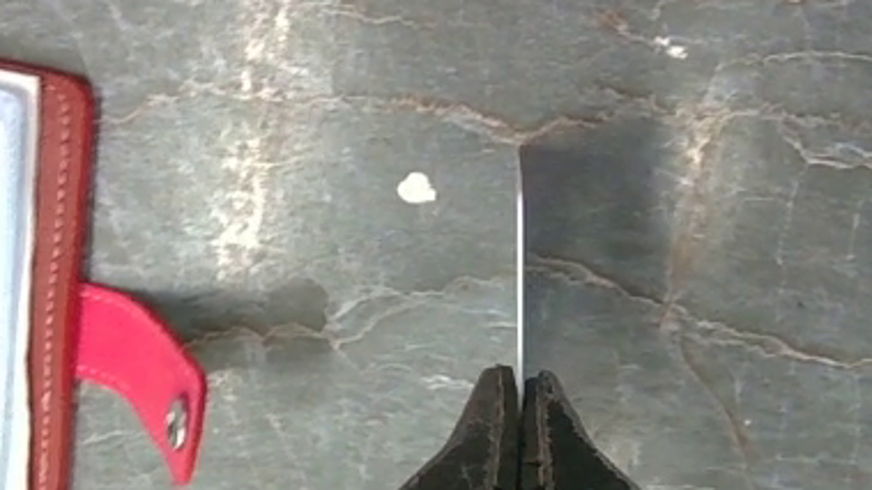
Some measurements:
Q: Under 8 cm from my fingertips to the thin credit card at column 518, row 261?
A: Yes
